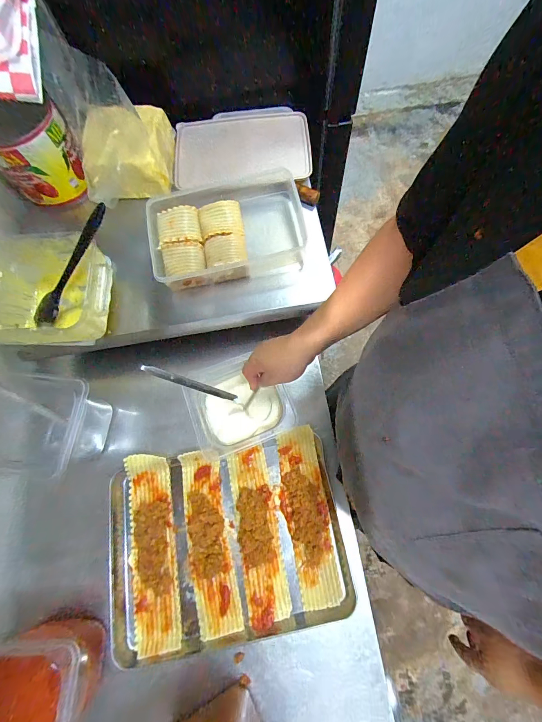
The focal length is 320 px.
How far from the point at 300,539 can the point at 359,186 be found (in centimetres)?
168.5

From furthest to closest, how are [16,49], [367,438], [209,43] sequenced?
[209,43] → [367,438] → [16,49]

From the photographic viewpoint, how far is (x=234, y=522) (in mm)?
602

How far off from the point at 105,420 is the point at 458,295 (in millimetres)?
660

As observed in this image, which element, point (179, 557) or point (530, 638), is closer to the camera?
point (530, 638)

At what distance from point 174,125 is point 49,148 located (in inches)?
9.78

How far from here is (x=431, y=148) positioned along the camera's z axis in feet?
4.86

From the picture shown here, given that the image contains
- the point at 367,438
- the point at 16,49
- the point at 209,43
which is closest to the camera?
the point at 16,49

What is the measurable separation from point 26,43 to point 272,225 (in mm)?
450

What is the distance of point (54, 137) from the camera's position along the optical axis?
55.9 cm

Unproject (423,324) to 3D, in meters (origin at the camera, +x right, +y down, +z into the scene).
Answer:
(0.126, -0.031, 0.255)

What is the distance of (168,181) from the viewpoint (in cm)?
62.8

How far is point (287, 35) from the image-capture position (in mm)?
499

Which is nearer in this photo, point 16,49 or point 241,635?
point 16,49

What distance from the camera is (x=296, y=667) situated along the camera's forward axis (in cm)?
54.2

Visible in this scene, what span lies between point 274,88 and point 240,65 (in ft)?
0.34

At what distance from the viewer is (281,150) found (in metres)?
0.65

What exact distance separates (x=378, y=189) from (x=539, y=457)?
1.75 m

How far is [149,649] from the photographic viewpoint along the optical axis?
21.20 inches

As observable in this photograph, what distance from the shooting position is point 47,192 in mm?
620

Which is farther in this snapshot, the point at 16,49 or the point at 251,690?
the point at 251,690

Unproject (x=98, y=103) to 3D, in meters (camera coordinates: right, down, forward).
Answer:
(-0.316, -0.477, 0.575)

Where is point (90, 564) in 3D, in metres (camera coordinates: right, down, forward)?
(-0.349, 0.393, 0.654)
